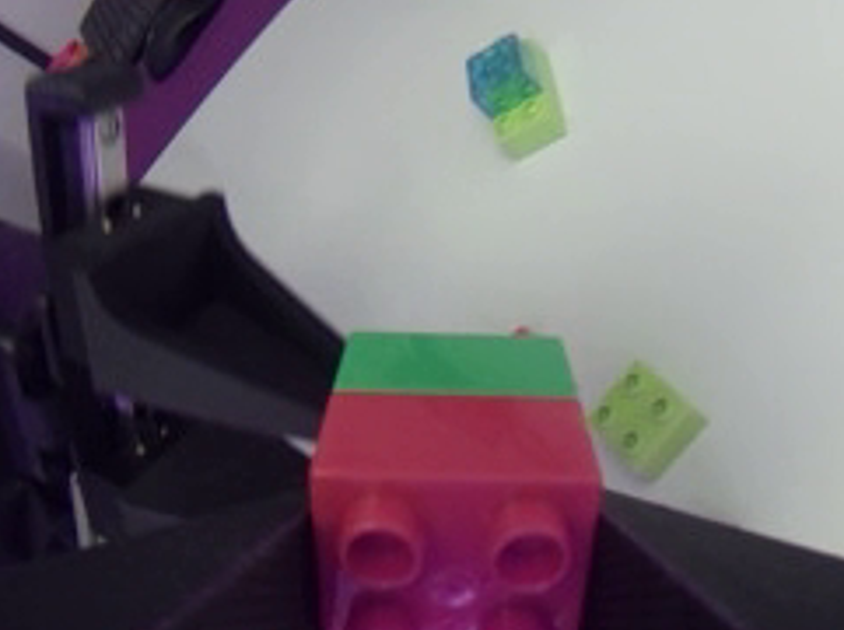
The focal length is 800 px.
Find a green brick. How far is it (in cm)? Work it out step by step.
Location: (646, 421)
Edges: (610, 392), (678, 453)
Size in pixels = sqrt((678 - 610)^2 + (453 - 392)^2) = 91 px
Actual size: about 3.4 cm
Distance from the camera = focal length * actual size / size in pixels = 800 * 3.4 / 91 = 29.9 cm
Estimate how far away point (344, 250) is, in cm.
46.8
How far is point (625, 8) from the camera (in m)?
0.406
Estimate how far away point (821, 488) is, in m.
0.248
